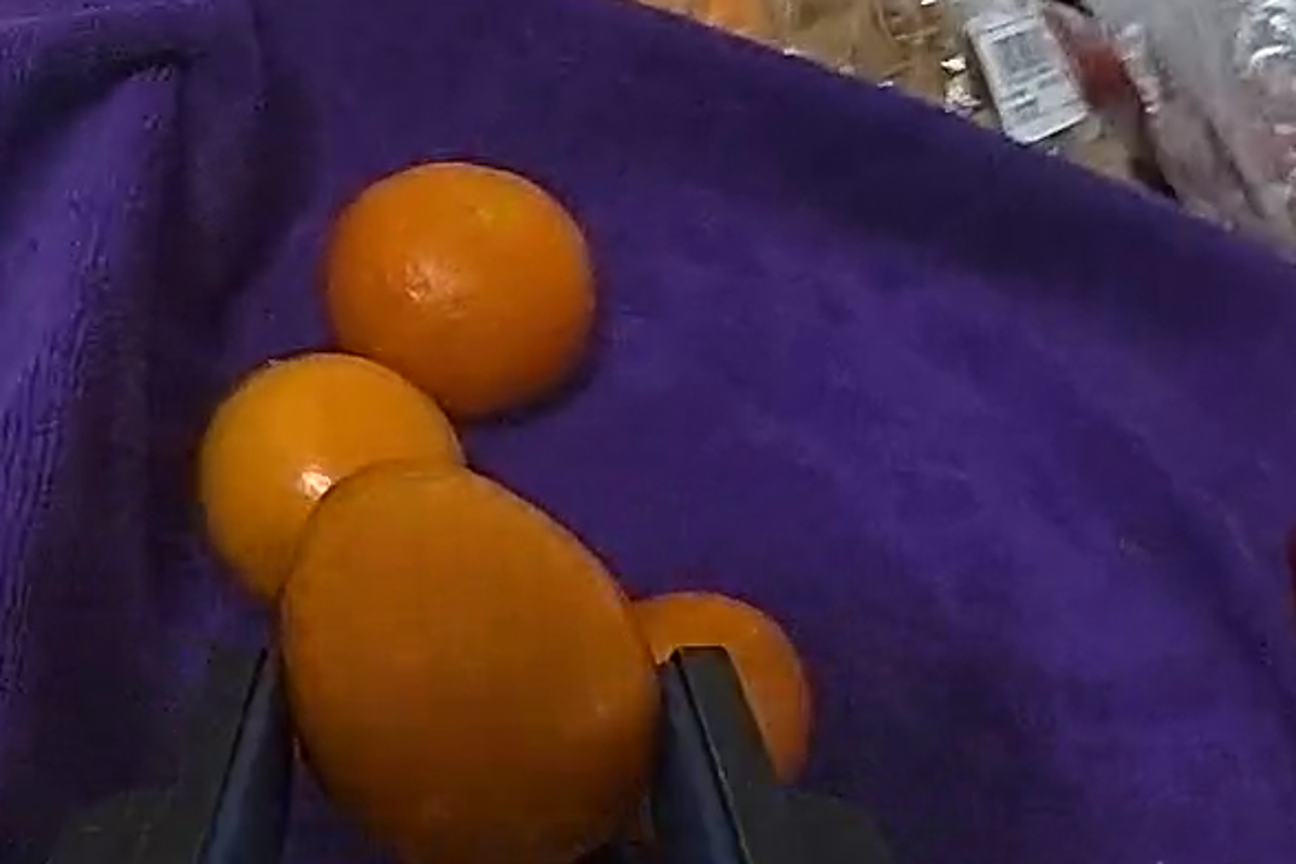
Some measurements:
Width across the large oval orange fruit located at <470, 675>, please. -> 3.0 centimetres
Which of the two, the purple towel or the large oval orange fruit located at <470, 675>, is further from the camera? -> the purple towel
